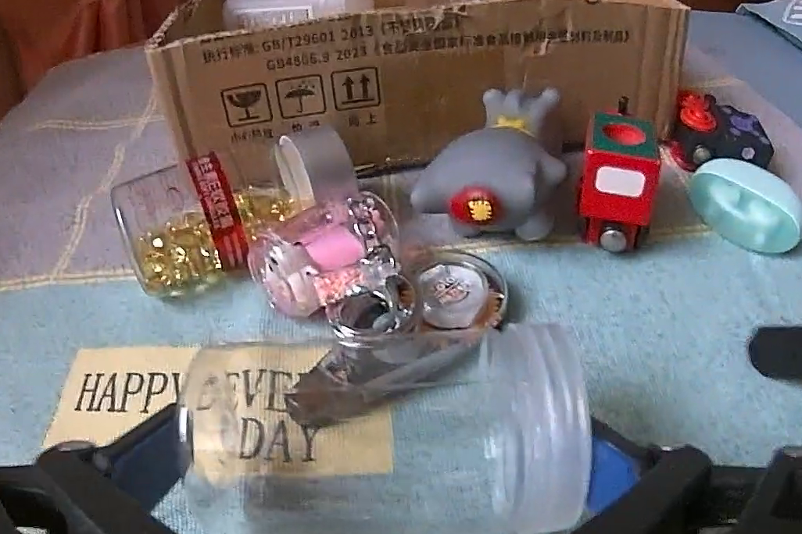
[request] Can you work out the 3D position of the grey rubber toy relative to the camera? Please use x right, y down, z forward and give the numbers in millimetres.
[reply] [40, -34, 205]
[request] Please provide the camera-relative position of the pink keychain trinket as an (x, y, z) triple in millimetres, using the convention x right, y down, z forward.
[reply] [-16, -6, 200]
